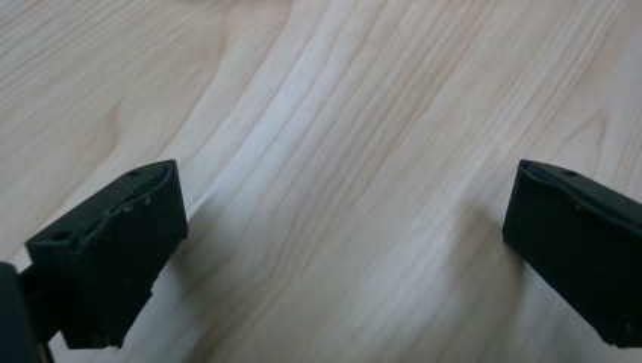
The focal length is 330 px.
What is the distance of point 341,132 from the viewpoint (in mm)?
107

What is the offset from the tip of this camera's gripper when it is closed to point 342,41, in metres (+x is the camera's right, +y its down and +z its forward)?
(-0.002, -0.058, 0.009)

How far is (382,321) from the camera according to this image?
0.085 meters

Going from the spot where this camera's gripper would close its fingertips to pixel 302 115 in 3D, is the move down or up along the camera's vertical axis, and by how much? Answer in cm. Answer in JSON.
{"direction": "up", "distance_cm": 2.8}

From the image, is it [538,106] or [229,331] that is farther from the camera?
[538,106]

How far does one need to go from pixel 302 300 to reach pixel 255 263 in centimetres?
1.6

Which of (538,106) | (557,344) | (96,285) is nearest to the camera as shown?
(96,285)

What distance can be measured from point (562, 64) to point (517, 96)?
0.96 inches

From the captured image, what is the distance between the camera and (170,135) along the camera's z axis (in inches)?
4.17

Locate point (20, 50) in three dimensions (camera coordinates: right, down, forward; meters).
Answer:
(-0.109, -0.048, 0.119)

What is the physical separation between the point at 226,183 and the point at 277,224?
21 millimetres

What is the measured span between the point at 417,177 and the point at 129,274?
0.079 m

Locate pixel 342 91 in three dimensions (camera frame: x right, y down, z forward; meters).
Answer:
(0.008, -0.031, 0.113)

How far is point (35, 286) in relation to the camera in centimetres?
5.3

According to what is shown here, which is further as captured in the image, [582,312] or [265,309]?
[265,309]

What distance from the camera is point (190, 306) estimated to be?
0.086m

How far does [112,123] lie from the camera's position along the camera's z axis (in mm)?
108

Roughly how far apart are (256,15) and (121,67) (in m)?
0.053

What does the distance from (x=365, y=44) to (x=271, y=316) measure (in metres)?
0.098

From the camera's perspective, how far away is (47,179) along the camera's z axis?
0.327 ft

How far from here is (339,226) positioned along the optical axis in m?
0.095

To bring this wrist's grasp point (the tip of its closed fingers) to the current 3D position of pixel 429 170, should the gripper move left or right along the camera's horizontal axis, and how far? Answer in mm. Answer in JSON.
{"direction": "right", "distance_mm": 23}

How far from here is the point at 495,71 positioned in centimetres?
11.7

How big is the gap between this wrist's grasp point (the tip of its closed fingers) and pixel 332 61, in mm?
50

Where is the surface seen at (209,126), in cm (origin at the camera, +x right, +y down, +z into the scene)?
(-3.6, -1.8, 10.7)

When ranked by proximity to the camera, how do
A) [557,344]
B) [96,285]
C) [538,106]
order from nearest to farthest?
[96,285]
[557,344]
[538,106]

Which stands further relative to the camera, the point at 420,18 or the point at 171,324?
the point at 420,18
